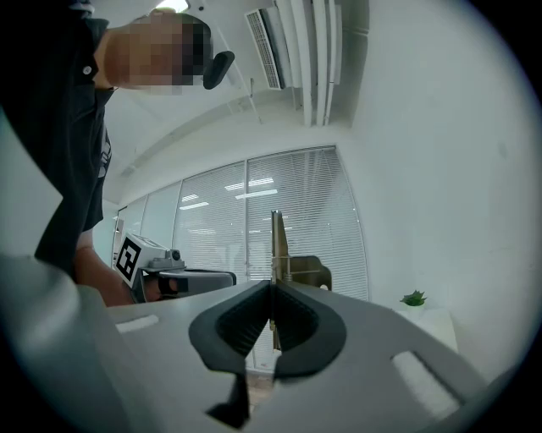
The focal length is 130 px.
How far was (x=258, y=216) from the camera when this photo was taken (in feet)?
4.478

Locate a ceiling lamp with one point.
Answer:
(171, 6)

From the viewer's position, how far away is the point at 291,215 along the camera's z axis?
1291 mm

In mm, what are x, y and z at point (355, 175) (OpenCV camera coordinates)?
(917, -434, 1224)

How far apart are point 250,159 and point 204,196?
806 millimetres

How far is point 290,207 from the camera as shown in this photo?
51.70 inches

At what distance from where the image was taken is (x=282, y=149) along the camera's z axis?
4.955ft

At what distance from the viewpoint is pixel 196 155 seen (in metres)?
1.938

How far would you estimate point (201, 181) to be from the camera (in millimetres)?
1743

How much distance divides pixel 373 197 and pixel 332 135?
936mm

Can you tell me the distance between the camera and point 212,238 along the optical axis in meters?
1.433

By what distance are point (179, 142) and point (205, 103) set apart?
126.3 cm

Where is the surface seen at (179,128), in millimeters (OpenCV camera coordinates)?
(-1956, -1865, 2080)

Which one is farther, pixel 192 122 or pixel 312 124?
pixel 192 122

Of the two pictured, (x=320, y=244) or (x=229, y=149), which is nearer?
(x=320, y=244)

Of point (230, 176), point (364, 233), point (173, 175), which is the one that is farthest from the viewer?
point (173, 175)

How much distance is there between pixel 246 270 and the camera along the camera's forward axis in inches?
48.40

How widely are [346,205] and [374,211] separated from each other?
0.973 feet
